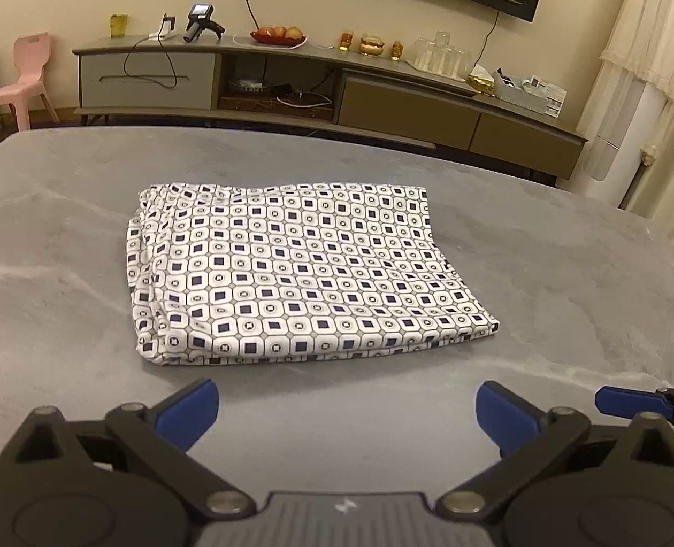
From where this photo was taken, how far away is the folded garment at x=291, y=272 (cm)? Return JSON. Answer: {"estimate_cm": 27.4}
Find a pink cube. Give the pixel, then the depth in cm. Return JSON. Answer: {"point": null, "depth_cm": null}
